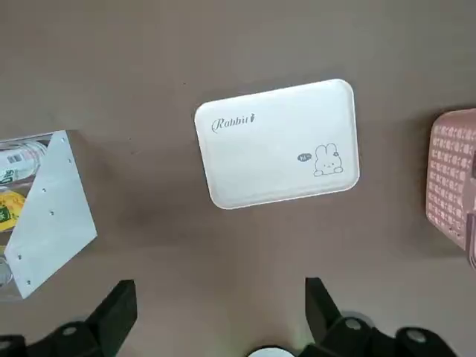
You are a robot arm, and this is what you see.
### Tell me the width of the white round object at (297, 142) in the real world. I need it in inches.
Approx. 8.6 inches

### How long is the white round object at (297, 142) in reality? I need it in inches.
Approx. 12.1 inches

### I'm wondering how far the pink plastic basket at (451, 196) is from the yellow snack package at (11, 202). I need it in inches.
Approx. 29.9 inches

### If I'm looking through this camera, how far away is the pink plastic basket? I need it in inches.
Approx. 19.5 inches

